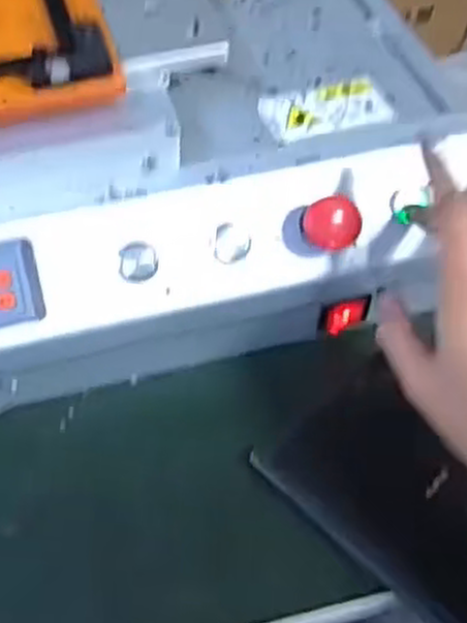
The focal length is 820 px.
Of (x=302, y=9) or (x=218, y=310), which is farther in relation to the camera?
(x=302, y=9)

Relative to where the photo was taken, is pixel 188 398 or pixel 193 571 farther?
pixel 188 398

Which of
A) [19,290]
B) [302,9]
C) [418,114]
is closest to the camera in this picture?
[19,290]

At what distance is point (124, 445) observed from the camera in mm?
463

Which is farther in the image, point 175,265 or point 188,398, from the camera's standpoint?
point 188,398

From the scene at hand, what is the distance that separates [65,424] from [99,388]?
1.15 inches

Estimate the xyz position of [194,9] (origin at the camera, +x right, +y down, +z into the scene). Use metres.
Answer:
(-0.022, -0.167, 0.445)

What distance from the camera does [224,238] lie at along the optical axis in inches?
16.54

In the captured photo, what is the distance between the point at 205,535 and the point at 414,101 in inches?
10.43

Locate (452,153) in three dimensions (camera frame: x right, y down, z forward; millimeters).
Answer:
(115, -85, 446)

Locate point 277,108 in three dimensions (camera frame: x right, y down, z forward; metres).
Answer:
(0.024, -0.114, 0.457)

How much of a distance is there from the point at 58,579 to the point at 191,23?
303mm

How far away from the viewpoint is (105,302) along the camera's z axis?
0.410 metres

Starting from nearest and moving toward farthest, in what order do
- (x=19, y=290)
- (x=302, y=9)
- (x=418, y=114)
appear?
(x=19, y=290) → (x=418, y=114) → (x=302, y=9)

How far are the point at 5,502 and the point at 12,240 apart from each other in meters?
0.148

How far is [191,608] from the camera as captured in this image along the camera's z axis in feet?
1.383

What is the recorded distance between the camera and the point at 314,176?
43.3cm

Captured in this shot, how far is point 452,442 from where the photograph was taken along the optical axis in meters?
0.371

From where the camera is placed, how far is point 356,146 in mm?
440

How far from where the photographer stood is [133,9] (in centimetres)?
44.2

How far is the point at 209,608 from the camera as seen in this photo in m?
0.421

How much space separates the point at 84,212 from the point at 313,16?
0.703ft

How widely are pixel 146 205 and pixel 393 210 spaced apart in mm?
131
